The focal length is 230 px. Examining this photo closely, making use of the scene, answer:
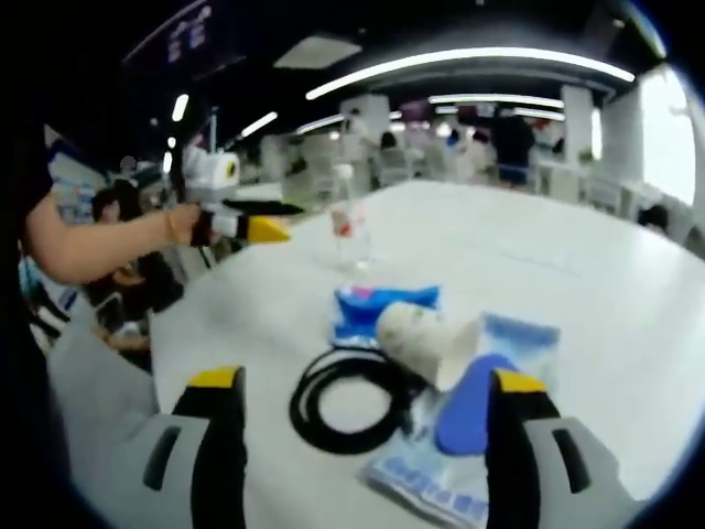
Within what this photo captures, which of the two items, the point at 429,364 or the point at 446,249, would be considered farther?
the point at 446,249

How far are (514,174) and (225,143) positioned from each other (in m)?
5.237

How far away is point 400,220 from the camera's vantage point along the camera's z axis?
59.9 centimetres

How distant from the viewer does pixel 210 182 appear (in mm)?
233

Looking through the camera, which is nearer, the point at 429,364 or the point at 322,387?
the point at 429,364

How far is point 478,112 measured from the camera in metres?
2.352

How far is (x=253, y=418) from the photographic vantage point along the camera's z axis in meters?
0.182

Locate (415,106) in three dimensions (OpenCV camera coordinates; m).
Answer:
(0.785, -2.418, 2.825)

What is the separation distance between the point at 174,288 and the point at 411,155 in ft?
9.883

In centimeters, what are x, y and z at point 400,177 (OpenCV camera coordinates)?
(47.7, -115.8, 282.1)

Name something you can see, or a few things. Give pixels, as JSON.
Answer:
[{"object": "cable coil", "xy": [350, 411]}]

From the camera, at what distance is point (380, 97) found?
362.2 cm

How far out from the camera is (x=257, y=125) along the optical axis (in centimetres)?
397.1

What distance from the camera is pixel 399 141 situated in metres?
2.635

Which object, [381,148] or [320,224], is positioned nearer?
[320,224]

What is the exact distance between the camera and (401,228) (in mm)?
551

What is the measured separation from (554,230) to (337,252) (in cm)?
54.5

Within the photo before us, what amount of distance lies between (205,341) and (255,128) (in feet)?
17.300
